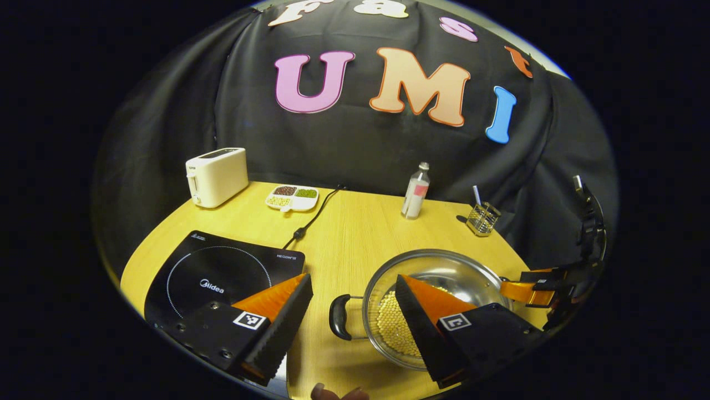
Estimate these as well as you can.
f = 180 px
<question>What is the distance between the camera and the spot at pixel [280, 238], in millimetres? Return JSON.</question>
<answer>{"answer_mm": 365}</answer>
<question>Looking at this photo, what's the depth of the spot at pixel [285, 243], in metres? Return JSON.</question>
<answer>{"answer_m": 0.353}</answer>
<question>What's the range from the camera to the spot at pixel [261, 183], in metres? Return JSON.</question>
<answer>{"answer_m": 0.617}</answer>
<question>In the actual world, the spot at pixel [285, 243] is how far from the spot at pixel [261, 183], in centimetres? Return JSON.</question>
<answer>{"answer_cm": 38.8}</answer>
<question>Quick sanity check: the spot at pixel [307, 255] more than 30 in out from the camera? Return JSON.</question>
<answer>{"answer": false}</answer>
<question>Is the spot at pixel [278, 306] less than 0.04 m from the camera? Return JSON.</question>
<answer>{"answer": false}</answer>
